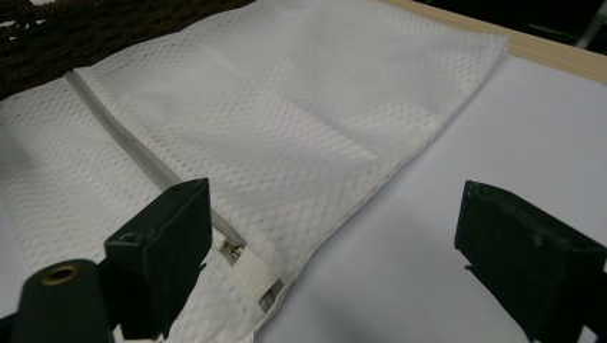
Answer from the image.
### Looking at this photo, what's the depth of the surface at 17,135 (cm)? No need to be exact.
24

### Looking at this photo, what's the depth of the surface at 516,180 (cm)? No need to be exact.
19

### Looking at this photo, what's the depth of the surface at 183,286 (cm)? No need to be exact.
8

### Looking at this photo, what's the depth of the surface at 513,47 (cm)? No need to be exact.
32

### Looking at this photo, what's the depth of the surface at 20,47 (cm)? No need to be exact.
25

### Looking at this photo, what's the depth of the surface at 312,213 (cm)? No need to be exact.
17

